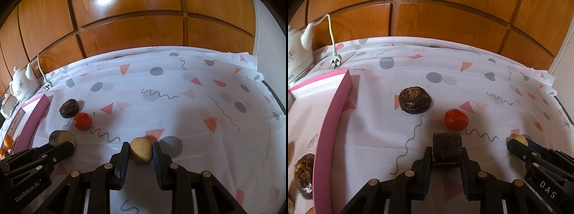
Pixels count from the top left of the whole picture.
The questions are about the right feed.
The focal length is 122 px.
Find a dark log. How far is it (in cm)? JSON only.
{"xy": [447, 149], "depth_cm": 10.3}
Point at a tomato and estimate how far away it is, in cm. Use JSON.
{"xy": [456, 119], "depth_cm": 14.2}
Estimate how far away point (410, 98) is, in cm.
14.5
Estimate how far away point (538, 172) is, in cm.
7.4
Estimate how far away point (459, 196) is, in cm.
9.9
